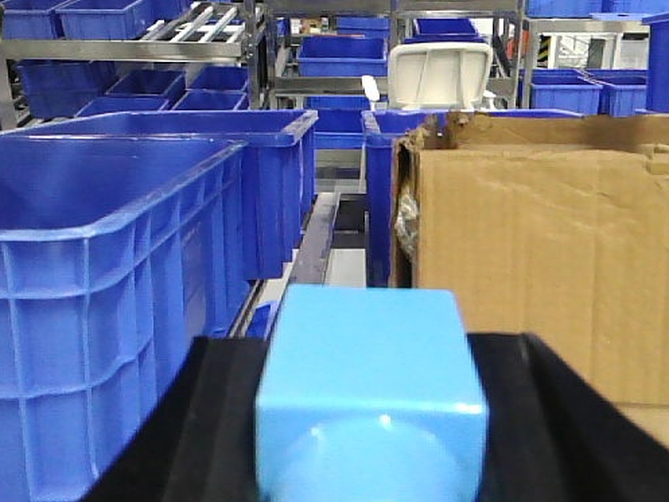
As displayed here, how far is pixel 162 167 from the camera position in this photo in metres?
0.705

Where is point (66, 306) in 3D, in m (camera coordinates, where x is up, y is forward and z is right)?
(-0.025, 0.321, -0.124)

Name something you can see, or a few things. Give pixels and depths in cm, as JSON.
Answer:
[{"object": "cardboard box", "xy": [605, 267], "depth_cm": 40.1}, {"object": "large blue bin", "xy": [81, 267], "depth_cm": 31.6}]

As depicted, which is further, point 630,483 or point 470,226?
point 470,226

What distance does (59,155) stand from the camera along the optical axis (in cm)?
70.4

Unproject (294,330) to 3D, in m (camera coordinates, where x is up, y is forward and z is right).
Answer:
(-0.012, 0.101, -0.006)

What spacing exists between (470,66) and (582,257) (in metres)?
2.026

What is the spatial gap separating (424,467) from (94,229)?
10.35 inches

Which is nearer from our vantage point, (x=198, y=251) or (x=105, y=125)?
(x=198, y=251)

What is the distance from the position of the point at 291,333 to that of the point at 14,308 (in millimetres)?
254

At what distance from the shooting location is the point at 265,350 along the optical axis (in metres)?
0.104

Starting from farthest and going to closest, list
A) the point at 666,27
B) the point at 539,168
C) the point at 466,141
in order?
the point at 666,27 → the point at 466,141 → the point at 539,168

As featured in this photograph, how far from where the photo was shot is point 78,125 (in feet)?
3.149

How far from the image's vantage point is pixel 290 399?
0.087 metres

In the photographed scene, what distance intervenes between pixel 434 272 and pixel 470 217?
0.042m

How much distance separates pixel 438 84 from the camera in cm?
232.2

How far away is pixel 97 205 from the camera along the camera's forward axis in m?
0.719

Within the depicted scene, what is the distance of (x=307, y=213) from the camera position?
3.219 ft
